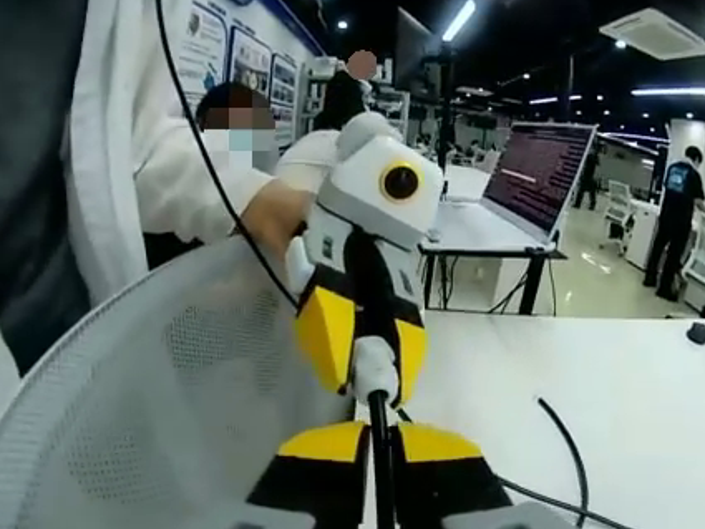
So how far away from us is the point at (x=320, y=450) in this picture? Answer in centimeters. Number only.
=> 8.7
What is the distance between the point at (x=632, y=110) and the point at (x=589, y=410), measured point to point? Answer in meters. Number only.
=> 6.013
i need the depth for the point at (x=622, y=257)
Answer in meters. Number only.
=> 3.258
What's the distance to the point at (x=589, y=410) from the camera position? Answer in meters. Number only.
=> 0.376
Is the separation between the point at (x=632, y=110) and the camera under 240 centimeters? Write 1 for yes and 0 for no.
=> 0
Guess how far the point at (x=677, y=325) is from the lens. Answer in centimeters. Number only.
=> 57.0
